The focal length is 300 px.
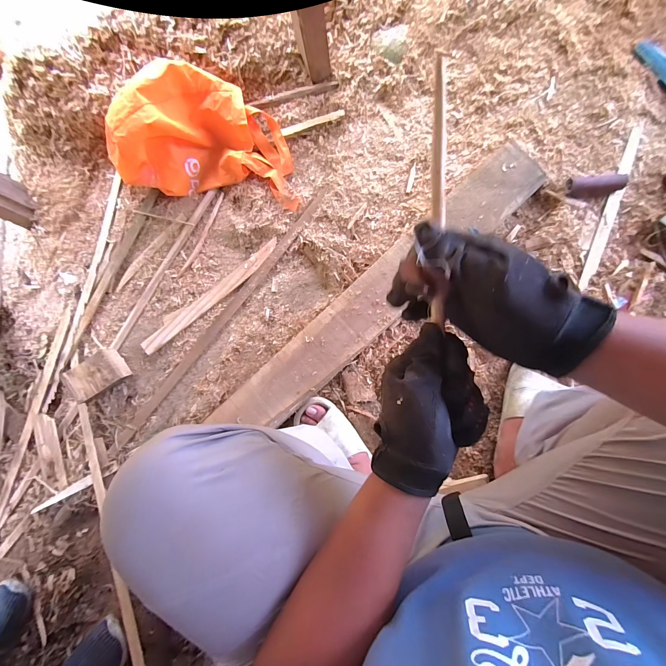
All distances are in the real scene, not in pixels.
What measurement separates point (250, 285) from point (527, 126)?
0.728m

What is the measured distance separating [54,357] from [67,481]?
31.5 centimetres

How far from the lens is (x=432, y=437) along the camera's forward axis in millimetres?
243

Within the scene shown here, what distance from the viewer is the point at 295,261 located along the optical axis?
2.476 feet

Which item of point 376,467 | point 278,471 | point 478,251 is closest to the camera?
point 478,251

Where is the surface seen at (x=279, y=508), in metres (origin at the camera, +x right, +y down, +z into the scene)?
(-0.054, 0.178, 0.306)

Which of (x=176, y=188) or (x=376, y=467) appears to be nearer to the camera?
(x=376, y=467)

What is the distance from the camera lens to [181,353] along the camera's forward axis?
75.0 centimetres

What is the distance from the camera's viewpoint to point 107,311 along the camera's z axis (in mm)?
784

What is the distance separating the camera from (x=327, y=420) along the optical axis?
26.07 inches

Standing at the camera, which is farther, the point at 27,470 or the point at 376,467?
the point at 27,470

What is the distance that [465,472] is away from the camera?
647mm

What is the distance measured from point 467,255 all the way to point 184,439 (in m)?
0.321

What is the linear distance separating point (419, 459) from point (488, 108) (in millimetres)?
822

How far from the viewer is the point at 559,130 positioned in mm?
657

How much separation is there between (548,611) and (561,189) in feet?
2.431

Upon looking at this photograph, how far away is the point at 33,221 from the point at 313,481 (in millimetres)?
998

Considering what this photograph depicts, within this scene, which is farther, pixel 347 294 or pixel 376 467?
pixel 347 294

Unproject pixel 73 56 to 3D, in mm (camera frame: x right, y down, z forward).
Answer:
(-568, -606, 660)

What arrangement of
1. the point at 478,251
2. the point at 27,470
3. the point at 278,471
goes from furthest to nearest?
the point at 27,470 → the point at 278,471 → the point at 478,251

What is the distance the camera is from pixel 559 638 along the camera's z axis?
0.606 ft

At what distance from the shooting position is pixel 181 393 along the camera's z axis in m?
0.744

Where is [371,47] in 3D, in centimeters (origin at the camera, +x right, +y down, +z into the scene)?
(9.0, -67.3, 71.1)
